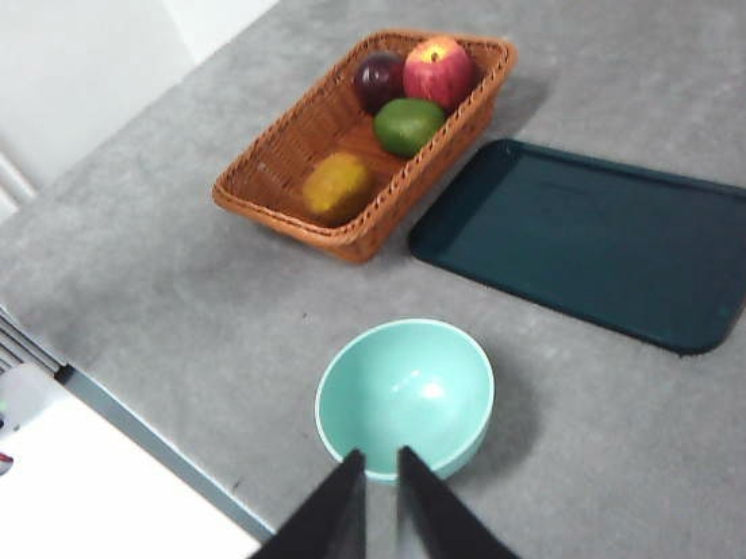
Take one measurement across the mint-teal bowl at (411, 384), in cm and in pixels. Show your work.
Physical size ≈ 12.1 cm
Edge pixels: (316, 400), (492, 400)
Apparent size = 492 − 316 = 176 px
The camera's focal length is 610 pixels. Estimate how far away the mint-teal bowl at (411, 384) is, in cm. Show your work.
Depth = focal length × physical size / apparent size = 610 × 12.1 / 176 = 41.9 cm
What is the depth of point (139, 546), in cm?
44.9
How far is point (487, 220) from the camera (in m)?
0.547
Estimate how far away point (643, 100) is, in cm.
59.1
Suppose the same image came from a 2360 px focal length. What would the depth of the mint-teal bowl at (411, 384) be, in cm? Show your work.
Depth = focal length × physical size / apparent size = 2360 × 12.1 / 176 = 162.2 cm
